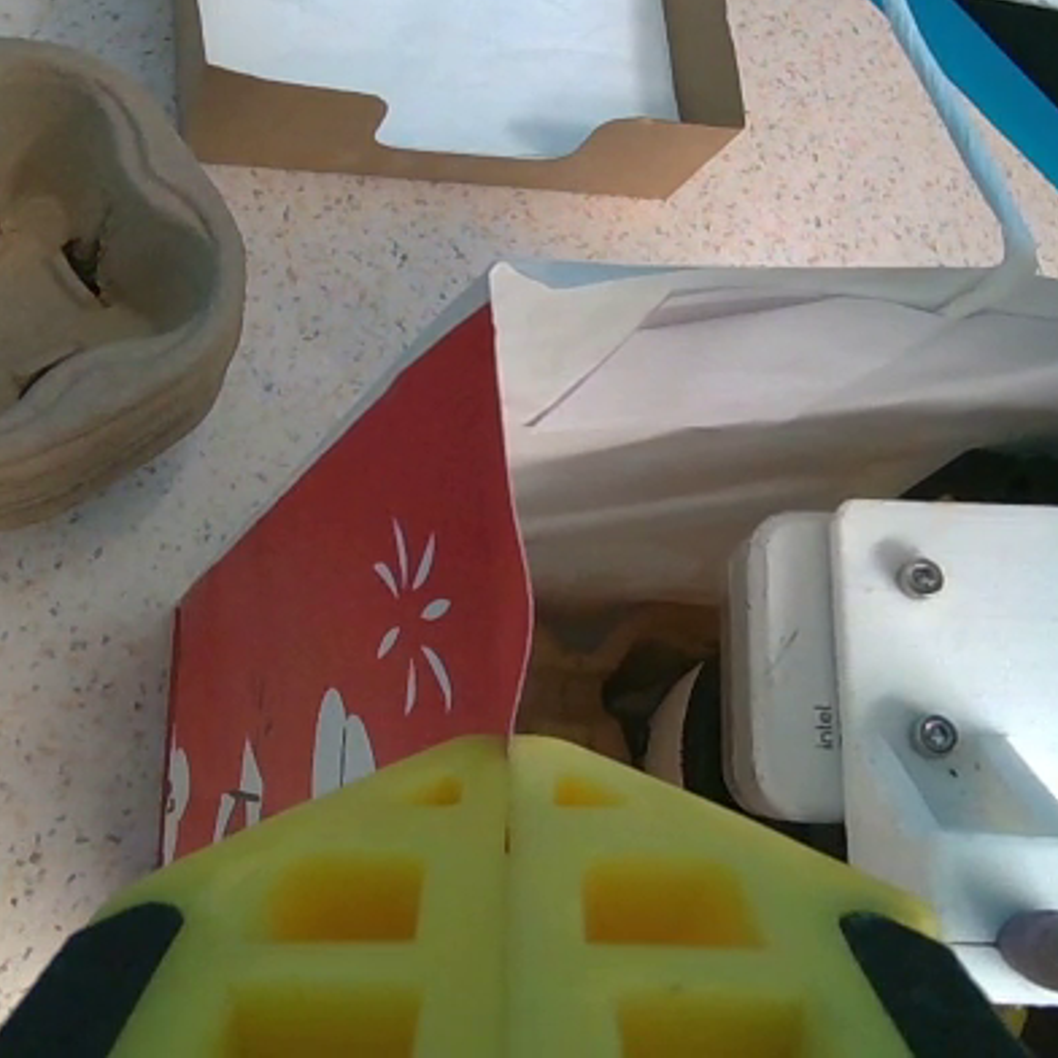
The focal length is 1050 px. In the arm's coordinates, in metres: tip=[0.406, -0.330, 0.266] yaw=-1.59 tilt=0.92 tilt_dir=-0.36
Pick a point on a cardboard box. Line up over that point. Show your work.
Cardboard box: pixel (244, 120)
Spot straight below the gripper: (176, 807)
Offset right in the picture ≈ -0.008 m, after correcting for the viewing angle (in raw pixels, the point is right of the landing spot)
Offset up in the picture ≈ 0.215 m
Picture right, in the arm's axes = (cos(yaw), sin(yaw)) = (cos(-1.59), sin(-1.59)) = (-0.019, -1.000)
Picture up, in the arm's axes = (-sin(yaw), cos(yaw)) = (1.000, -0.019)
Move = offset right × picture right + offset up × picture up = -0.008 × (-0.019, -1.000) + 0.215 × (1.000, -0.019) = (0.215, 0.004) m
New position = tip + move = (0.406, -0.330) + (0.215, 0.004) = (0.621, -0.326) m
Distance to move = √(0.215² + 0.004²) = 0.215 m
Lined up already (within 0.02 m)? 0.215 ≥ 0.02, so no
